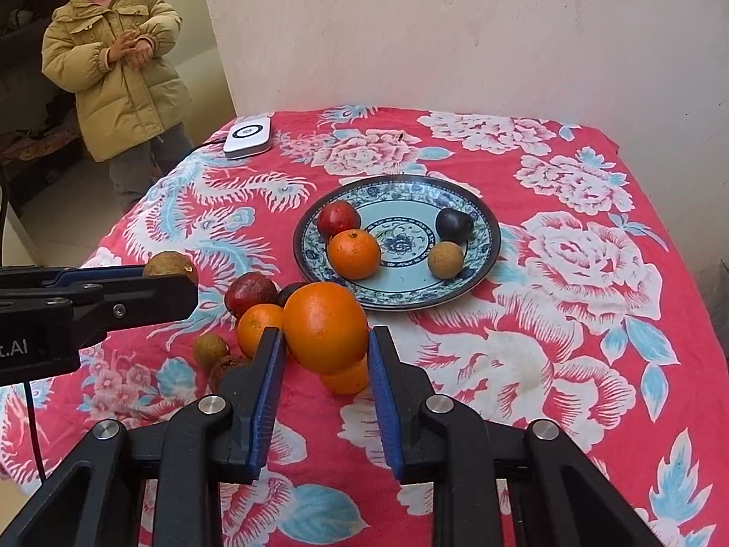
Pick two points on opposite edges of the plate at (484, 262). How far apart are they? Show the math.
Real span ≈ 14.6 cm
Opposite edges: (292, 247), (499, 238)
Span in the image = √((499 − 292)² + (247 − 238)²) = 207 px
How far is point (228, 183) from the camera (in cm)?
37.1
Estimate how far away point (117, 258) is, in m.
0.304
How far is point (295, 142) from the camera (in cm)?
42.9
